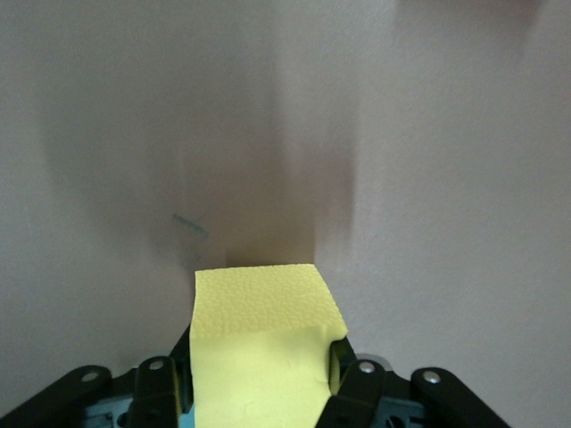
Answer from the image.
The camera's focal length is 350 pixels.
In terms of distance to the camera, which is greater: point 373,404 or point 215,286?

point 215,286

Could you work out the distance between point 373,404 and point 318,320? Round it.

4 centimeters

Find the distance between point 68,274 and the camera. Round it.

18 centimeters

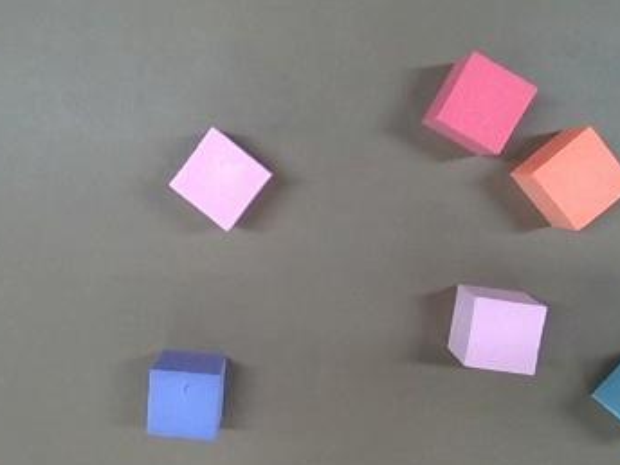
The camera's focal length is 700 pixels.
Could you work out the distance between point 285,246 and point 98,17? Round it.

26 centimeters

Find the distance between point 195,145 and the camera. Round it.

63 centimeters

